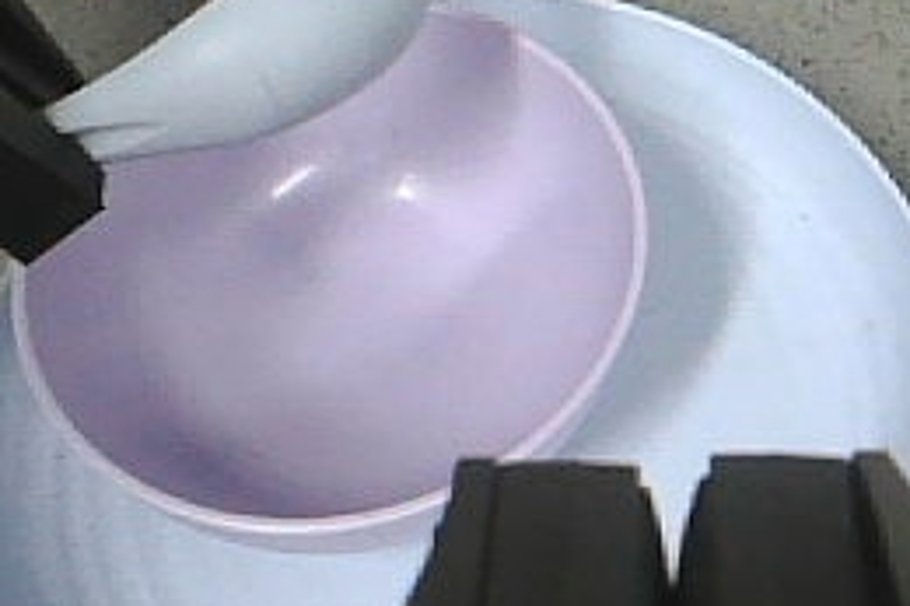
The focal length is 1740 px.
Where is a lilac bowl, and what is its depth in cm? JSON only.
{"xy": [379, 292], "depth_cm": 41.0}
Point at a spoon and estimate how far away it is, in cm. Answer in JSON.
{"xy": [327, 12], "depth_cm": 34.2}
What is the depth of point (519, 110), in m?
0.405
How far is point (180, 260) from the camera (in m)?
0.397
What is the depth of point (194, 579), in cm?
37.3
